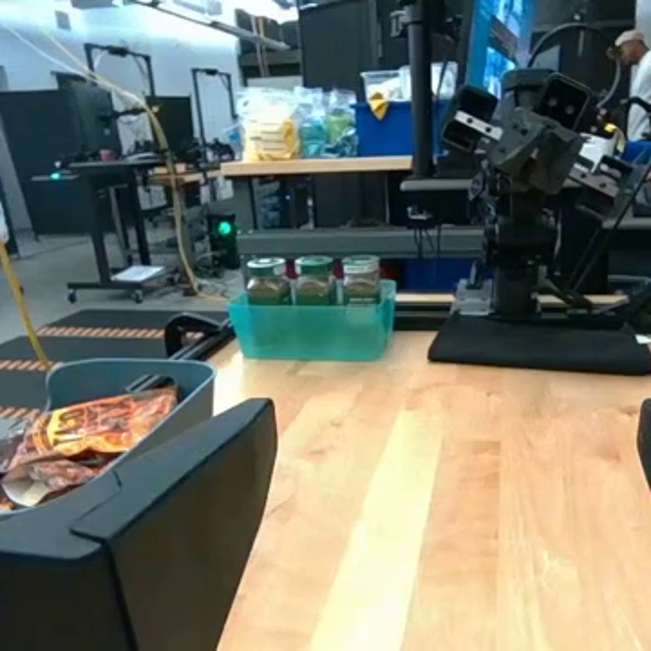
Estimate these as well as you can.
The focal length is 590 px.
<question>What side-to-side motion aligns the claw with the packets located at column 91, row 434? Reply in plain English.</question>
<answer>Maybe 227 millimeters to the left.</answer>
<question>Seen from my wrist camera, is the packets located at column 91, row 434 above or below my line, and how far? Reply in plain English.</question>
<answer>Target offset 151 millimeters down.</answer>
